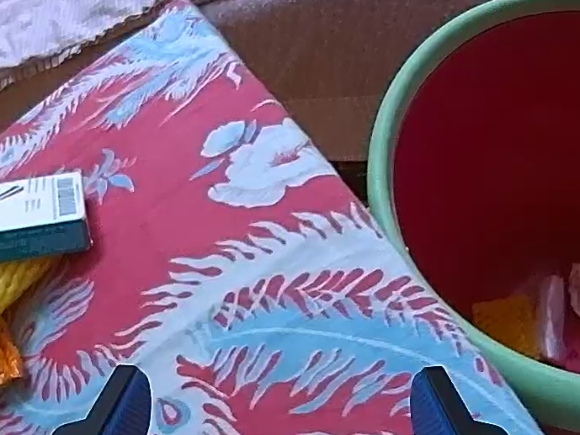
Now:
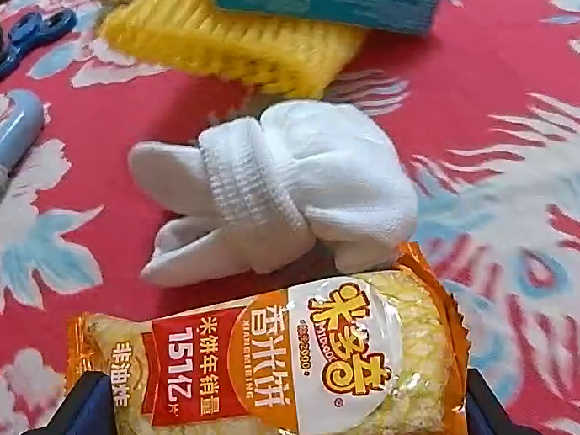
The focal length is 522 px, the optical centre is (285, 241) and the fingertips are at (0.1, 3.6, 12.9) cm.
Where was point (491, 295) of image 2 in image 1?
out of view
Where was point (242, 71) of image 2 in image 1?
out of view
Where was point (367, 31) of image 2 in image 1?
[43, 258]
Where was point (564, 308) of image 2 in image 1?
out of view
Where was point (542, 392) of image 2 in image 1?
out of view
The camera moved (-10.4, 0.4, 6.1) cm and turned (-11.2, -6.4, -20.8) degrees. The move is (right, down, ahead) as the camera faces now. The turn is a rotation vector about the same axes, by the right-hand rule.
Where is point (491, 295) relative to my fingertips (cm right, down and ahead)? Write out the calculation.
Same point in image 1: out of view, so can't triangulate
Depth ≈ 13.1 cm
Right of the camera ≈ 5.5 cm
Down from the camera ≈ 1.4 cm
Offset = (right, down, depth) - fingertips = (5.5, 1.4, 13.1) - (0.1, 3.6, 12.9) = (5.4, -2.2, 0.2) cm
Between the fingers? no
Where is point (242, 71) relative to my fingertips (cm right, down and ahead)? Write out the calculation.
Same point in image 1: out of view, so can't triangulate
Depth ≈ 17.1 cm
Right of the camera ≈ -1.5 cm
Down from the camera ≈ -5.8 cm
Offset = (right, down, depth) - fingertips = (-1.5, -5.8, 17.1) - (0.1, 3.6, 12.9) = (-1.6, -9.4, 4.2) cm
Between the fingers? no
